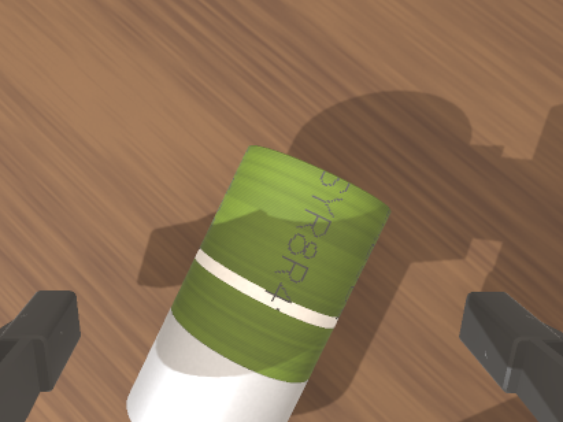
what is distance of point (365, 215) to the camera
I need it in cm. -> 8.7 cm.
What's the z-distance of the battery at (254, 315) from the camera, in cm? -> 8.3 cm.
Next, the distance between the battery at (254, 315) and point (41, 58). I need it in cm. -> 9.7 cm.
